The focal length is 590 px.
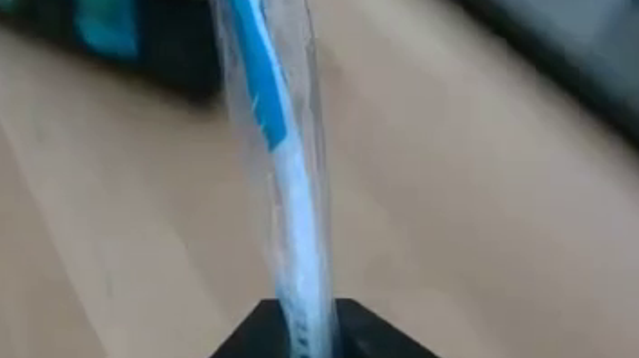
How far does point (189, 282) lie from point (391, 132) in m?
0.146

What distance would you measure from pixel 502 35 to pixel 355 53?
10.5 cm

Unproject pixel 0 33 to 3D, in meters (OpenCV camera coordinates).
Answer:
(-0.174, -0.080, 0.308)

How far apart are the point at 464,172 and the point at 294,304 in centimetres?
23.2

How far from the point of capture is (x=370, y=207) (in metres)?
0.284

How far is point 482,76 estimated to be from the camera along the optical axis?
379mm

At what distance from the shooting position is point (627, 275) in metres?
0.292

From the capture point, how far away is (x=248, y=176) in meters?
0.280

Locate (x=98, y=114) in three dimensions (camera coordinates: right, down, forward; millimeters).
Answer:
(-110, -32, 284)

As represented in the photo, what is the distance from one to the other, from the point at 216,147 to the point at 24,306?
0.119 metres

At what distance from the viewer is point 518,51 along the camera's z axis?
399 mm

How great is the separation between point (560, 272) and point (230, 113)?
0.581ft

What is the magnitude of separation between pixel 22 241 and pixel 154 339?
0.070m

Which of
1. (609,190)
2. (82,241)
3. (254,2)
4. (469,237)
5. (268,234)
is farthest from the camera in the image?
(609,190)

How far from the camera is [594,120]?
366 millimetres

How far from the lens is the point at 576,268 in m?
0.288

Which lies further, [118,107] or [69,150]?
[118,107]

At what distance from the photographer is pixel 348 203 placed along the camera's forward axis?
0.282 meters

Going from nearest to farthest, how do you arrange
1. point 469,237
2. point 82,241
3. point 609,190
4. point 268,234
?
point 82,241 < point 268,234 < point 469,237 < point 609,190

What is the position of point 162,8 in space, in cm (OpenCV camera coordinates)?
(-7.4, -8.0, 27.5)

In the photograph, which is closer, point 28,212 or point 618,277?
point 28,212

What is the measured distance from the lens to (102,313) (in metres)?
0.213
